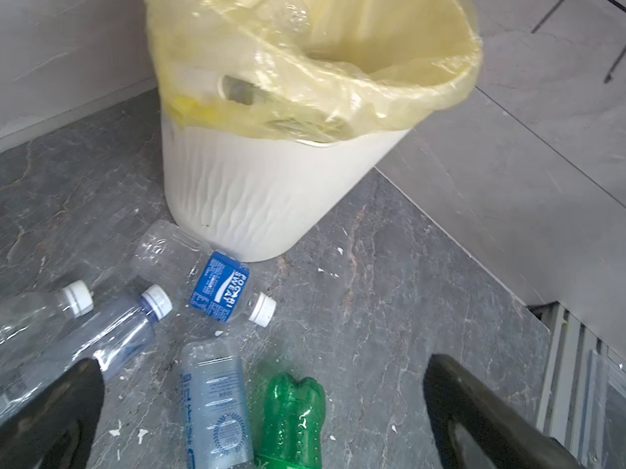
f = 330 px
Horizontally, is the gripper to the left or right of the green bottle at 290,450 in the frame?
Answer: left
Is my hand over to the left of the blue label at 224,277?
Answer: no
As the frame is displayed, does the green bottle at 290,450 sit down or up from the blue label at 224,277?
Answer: down
